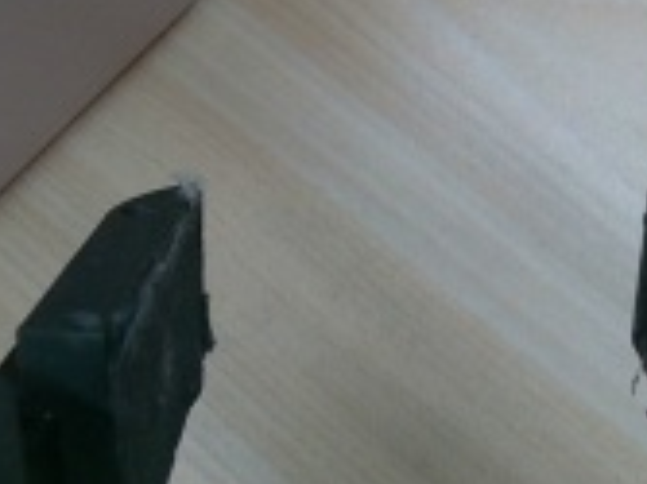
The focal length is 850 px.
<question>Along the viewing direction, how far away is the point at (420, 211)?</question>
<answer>The point at (420, 211) sits about 16.7 cm away.</answer>
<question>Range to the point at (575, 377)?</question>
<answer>Estimated at 15.8 cm.</answer>
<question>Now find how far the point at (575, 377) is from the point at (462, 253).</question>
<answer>3.1 cm or so.</answer>
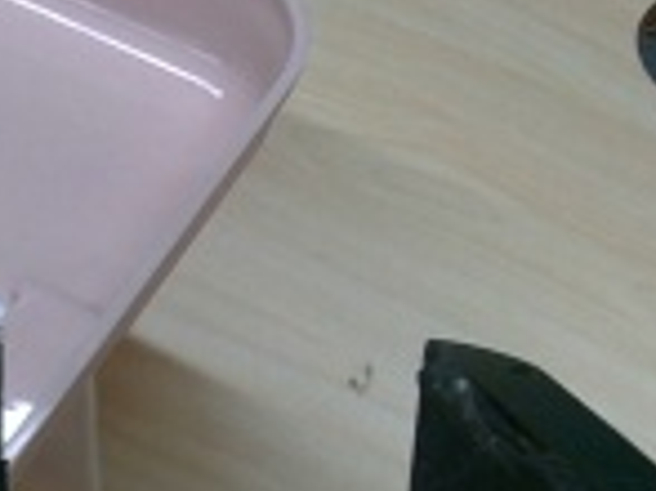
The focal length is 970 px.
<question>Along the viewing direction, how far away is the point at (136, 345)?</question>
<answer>The point at (136, 345) sits about 25.0 cm away.</answer>
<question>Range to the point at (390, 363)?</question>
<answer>Estimated at 25.7 cm.</answer>
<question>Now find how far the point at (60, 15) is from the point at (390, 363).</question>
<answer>11.9 cm or so.</answer>
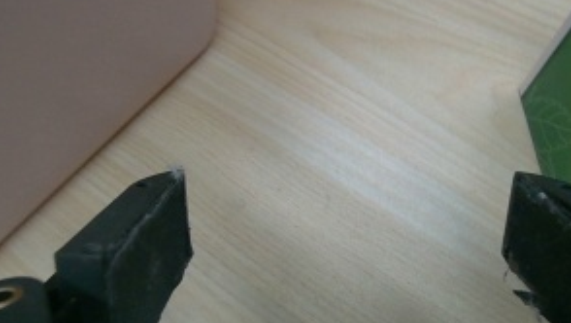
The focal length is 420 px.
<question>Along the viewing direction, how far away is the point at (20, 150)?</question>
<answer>The point at (20, 150) sits about 13.0 cm away.</answer>
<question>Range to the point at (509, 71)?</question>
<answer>Estimated at 16.4 cm.</answer>
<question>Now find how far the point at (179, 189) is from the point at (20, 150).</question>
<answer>7.0 cm or so.</answer>
